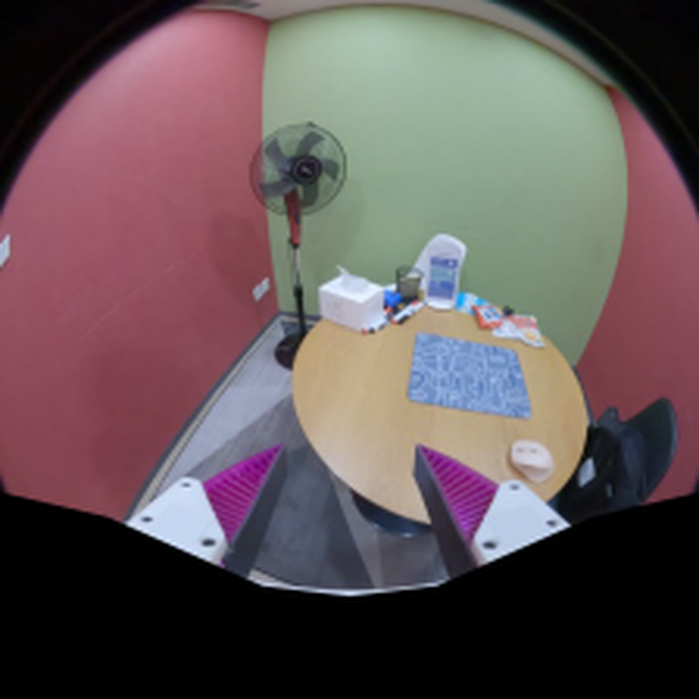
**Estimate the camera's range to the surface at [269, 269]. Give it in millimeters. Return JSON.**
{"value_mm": 1814}

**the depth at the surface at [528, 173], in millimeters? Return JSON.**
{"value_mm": 1002}

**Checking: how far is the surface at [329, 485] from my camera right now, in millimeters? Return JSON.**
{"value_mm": 1080}

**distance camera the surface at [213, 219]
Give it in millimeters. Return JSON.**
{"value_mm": 1149}

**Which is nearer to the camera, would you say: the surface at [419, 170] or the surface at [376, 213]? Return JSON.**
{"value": "surface at [419, 170]"}

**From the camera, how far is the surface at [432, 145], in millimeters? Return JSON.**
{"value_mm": 1093}

